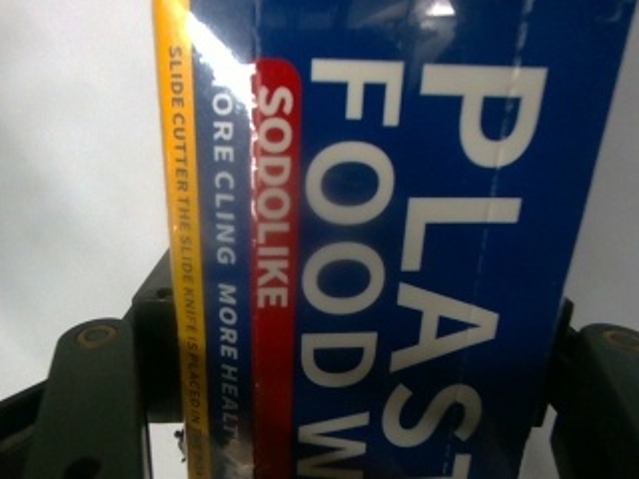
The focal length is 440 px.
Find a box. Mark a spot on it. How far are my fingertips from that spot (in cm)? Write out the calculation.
Where the fingertips would meet: at (321, 264), depth ≈ 11.2 cm
Box: at (386, 124), depth ≈ 5.5 cm
Ahead = object depth − fingertip depth = 5.5 − 11.2 = -5.7 cm
Right of the fingertips ≈ 0.4 cm
Down from the fingertips ≈ -2.1 cm
Straight-line distance = √(ahead² + right² + down²) = √((-5.7)² + 0.4² + (-2.1)²) = 6.1 cm
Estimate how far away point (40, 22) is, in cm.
17.1
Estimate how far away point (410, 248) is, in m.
0.06
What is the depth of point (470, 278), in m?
0.06
